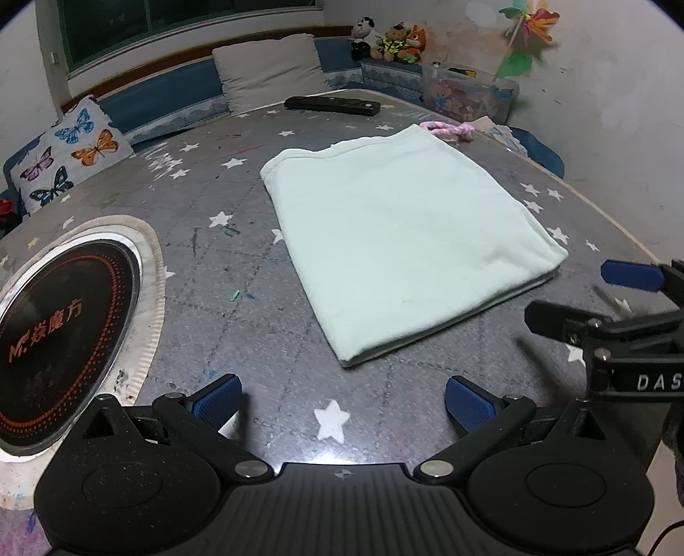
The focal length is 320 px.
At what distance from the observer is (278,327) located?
19.0 centimetres

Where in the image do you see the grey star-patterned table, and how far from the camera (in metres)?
[257, 342], 0.184 metres

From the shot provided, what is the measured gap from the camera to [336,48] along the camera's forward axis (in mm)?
1512

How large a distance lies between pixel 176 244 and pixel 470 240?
0.774ft

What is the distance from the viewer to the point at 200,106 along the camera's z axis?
138.0cm

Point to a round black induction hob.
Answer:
(64, 338)

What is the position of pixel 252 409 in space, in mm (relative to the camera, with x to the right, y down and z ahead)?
(-50, 58, 158)

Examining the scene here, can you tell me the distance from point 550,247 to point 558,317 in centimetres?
9.4

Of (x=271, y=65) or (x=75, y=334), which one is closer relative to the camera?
(x=75, y=334)

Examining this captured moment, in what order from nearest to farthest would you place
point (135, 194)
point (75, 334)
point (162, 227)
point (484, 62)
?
1. point (75, 334)
2. point (162, 227)
3. point (135, 194)
4. point (484, 62)

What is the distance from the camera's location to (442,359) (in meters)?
0.175

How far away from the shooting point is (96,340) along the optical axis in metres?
0.188

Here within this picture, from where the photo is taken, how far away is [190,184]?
1.024 feet

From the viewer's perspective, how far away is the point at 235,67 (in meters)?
1.260

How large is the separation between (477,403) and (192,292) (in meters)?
0.194

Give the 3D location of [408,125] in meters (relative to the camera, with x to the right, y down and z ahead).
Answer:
(0.091, -0.259, 0.412)

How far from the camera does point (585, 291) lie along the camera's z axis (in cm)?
20.7

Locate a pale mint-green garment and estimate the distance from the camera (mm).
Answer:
[398, 240], 212 mm

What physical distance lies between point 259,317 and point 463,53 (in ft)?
5.854

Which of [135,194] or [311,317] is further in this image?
[135,194]
